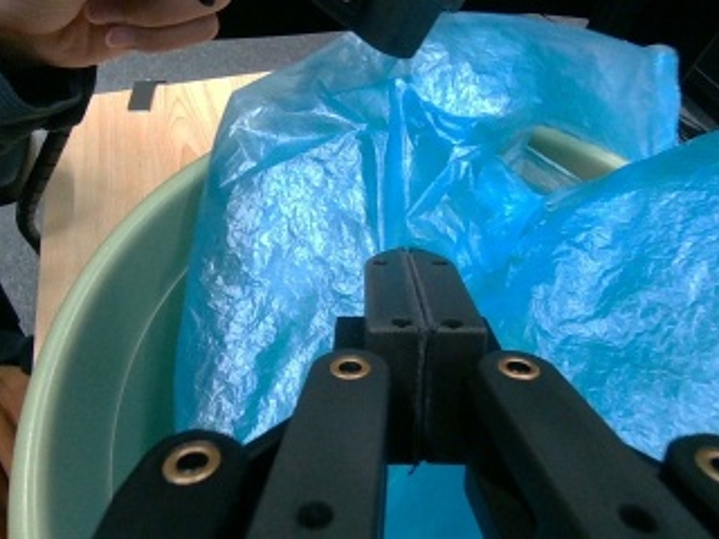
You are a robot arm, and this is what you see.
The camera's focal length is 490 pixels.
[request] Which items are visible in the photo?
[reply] A green tub, blue plastic, a hand, a black gripper and a wooden surface
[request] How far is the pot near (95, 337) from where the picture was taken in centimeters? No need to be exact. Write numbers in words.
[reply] fourteen centimetres
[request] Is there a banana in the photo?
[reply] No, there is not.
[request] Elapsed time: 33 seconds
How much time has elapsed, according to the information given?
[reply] 33 seconds
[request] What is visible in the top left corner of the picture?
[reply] A person's hand
